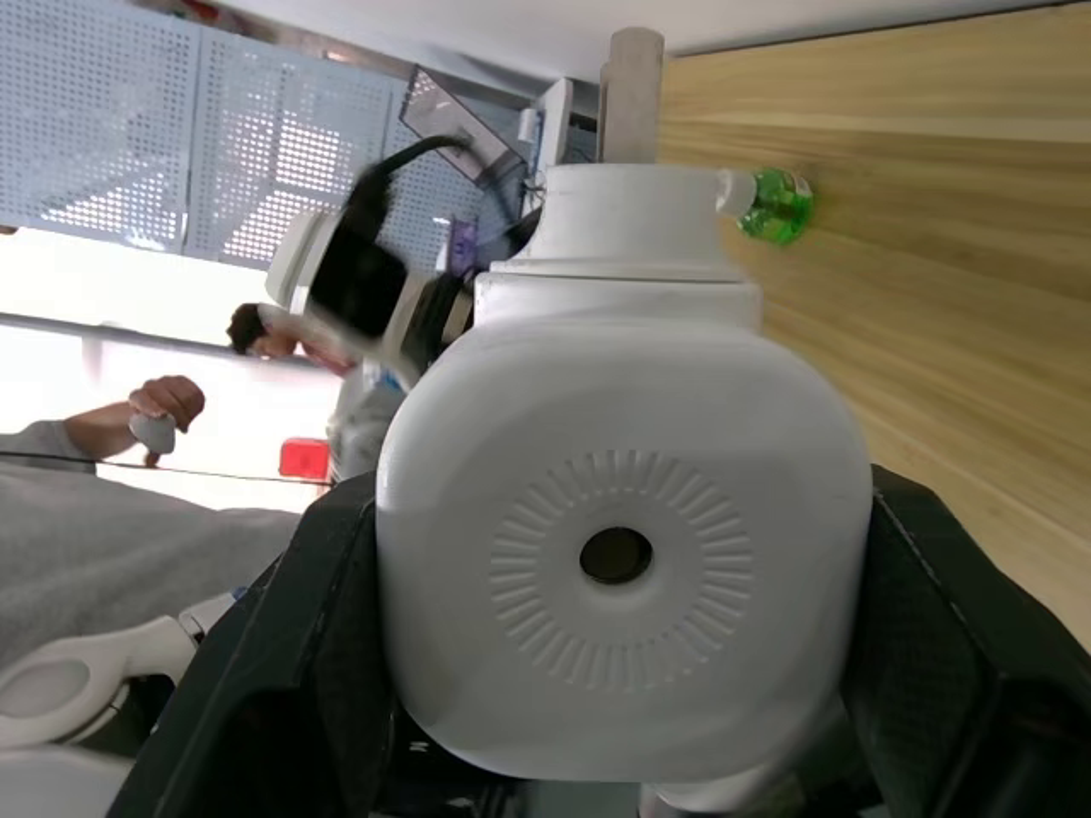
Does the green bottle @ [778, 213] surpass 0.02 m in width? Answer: Yes
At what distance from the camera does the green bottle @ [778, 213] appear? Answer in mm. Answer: Approximately 409 mm
